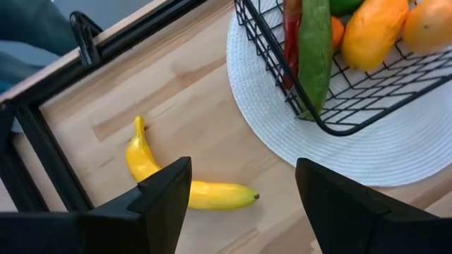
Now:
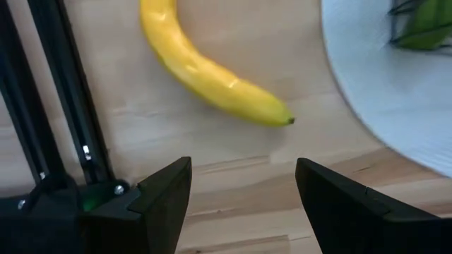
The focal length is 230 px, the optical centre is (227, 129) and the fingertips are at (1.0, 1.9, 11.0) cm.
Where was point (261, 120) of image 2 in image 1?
[235, 206]
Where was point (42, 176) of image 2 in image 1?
out of view
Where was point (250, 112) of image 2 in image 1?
[225, 204]
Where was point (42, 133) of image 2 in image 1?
out of view
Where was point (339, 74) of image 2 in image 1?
[275, 150]
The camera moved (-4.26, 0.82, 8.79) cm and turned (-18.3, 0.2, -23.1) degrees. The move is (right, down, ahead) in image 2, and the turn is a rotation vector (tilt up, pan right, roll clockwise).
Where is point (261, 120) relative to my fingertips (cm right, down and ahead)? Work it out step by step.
Match in image 1: (235, 206)
Lens distortion: small
Without the rotation = (235, 206) rotated by (18.3, -0.2, 23.1) degrees = (219, 129)
Parallax in x = 219 - 261 = -42 px
Pixels from centre = 219 - 227 = -8 px
Depth = (focal length * move right - pixels from centre * move ahead) / parallax = (230 * (-4.26) - (-8) * 8.79) / (-42) = (-979.8 - (-70.32)) / (-42) = -909.48 / (-42) = 21.7 cm
Right of the camera = (x - centre x) * depth / focal length = (261 - 227) * 21.7 / 230 = 3.2 cm
Down from the camera = (y - centre y) * depth / focal length = (120 - 129) * 21.7 / 230 = -0.8 cm
From the fingertips = (right, down, depth) - fingertips = (3.2, -0.8, 21.7) - (1.0, 1.9, 11.0) = (2.2, -2.7, 10.7) cm
Would closing now pinch that exact spot? no
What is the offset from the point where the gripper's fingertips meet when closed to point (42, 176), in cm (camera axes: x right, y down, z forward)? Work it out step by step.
Match in image 1: out of view, so can't triangulate
Depth by eye ≈ 23.9 cm
Right of the camera ≈ -19.6 cm
Down from the camera ≈ 5.0 cm
From the fingertips = (right, down, depth) - fingertips = (-19.6, 5.0, 23.9) - (1.0, 1.9, 11.0) = (-20.6, 3.1, 12.9) cm
Would closing now pinch that exact spot? no
